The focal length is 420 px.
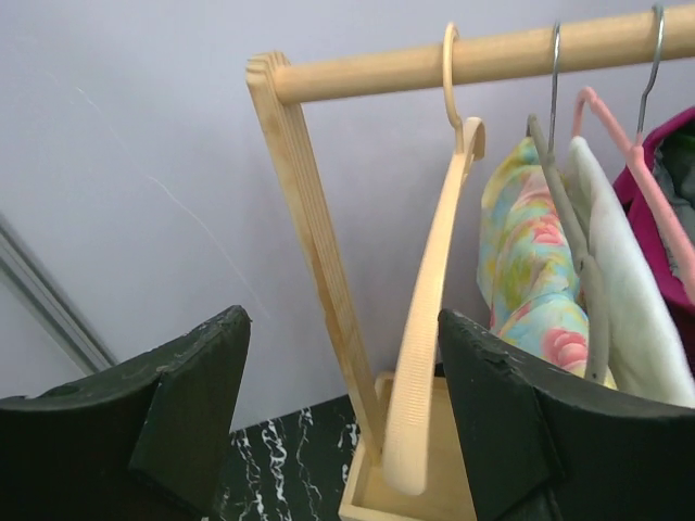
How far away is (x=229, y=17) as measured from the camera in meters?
0.402

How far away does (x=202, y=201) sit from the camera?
1.637ft

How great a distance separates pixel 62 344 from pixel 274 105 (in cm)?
42.5

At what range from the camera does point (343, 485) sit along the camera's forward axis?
0.638m

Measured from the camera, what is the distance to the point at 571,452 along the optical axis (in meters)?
0.061

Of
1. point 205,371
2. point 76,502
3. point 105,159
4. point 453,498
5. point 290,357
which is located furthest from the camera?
point 290,357

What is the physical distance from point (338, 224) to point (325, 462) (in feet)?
1.271

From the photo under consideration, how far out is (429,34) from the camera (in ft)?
1.474

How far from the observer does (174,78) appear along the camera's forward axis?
0.421 metres

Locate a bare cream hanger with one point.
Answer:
(429, 326)

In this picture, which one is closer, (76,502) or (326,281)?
(76,502)

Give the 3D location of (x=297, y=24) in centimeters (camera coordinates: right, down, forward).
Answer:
(-5.2, -23.9, 41.7)

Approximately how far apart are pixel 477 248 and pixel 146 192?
0.460 meters

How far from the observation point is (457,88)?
0.494m

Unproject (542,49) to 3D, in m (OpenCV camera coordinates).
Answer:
(0.116, -0.130, 0.252)

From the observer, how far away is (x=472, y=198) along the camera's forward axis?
0.592 meters

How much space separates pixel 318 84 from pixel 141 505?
0.291m

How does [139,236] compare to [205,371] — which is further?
[139,236]
